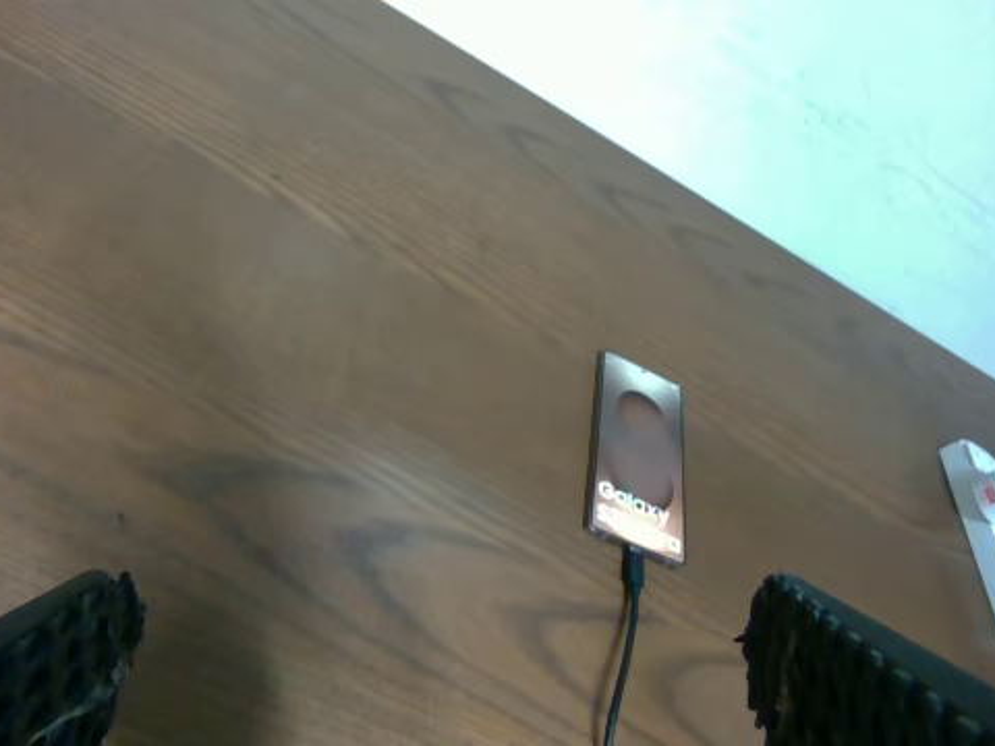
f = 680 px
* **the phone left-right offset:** 0.135 meters to the right
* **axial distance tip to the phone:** 0.323 meters
